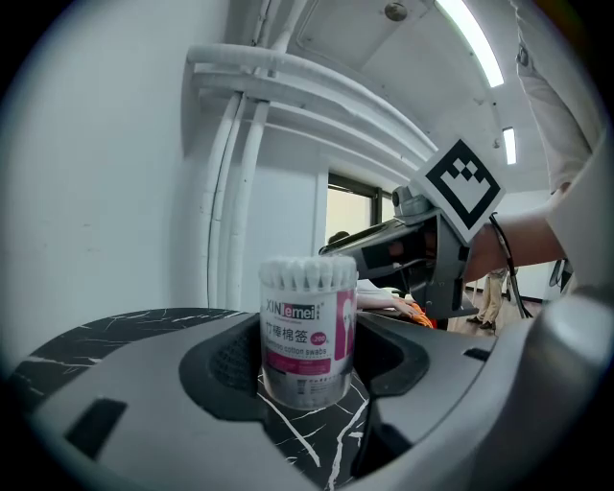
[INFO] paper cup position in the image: Not in frame
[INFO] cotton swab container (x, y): <308, 330>
